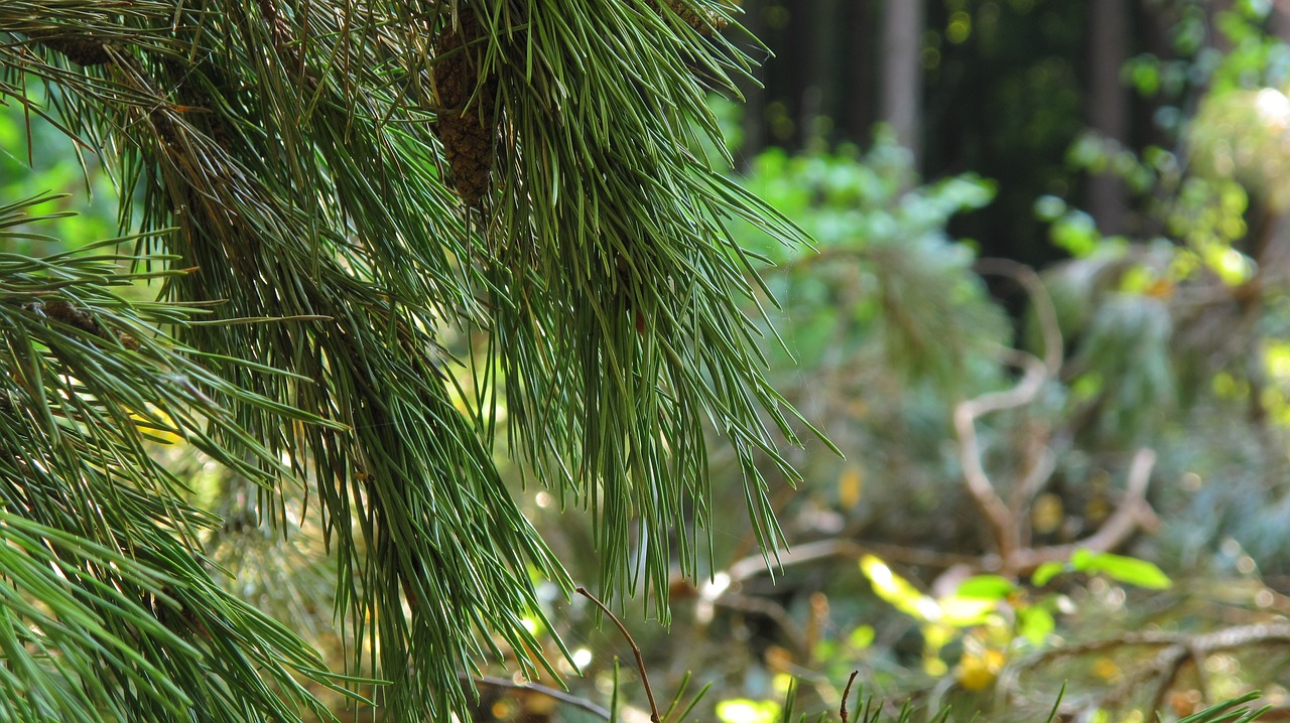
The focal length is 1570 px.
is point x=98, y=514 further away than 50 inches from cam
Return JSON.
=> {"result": false}
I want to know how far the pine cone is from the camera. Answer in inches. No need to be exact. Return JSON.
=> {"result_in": 19}
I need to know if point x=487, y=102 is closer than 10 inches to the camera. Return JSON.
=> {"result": false}
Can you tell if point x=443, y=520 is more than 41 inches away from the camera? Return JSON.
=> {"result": false}
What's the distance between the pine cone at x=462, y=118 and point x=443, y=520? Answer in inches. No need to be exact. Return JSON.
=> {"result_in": 5}
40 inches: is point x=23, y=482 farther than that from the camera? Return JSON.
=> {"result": false}
